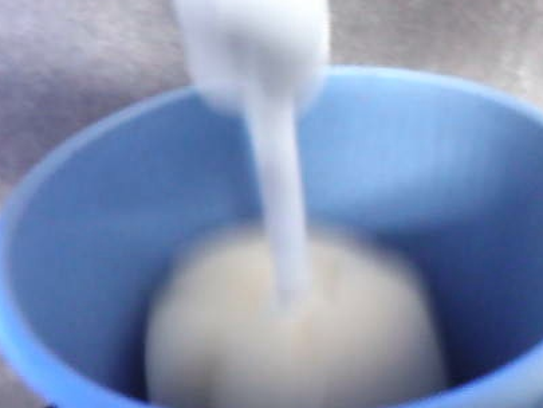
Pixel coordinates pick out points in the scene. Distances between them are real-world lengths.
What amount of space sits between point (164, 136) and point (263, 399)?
4.6cm

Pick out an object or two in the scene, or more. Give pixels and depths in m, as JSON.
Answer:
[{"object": "cup", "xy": [500, 193], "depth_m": 0.096}]

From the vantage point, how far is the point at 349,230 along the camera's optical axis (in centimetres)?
12.3

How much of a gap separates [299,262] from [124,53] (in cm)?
6.6

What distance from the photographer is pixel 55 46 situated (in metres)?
0.134

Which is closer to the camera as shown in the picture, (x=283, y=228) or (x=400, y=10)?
(x=283, y=228)

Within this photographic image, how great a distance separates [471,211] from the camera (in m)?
0.104

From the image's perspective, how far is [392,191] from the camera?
0.376 feet

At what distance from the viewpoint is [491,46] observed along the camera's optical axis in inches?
8.03

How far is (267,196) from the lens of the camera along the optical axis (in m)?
0.116

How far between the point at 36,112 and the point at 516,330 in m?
0.107

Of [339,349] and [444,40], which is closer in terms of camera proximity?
[339,349]

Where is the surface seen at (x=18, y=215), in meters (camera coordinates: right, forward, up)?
(-0.032, 0.079, -0.002)

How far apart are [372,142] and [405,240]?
0.070 feet

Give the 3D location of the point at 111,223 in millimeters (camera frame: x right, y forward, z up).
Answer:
(-25, 99, -3)

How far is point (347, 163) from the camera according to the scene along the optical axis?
0.380 ft

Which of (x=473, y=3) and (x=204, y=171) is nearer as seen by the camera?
(x=204, y=171)

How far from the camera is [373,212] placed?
0.119 m
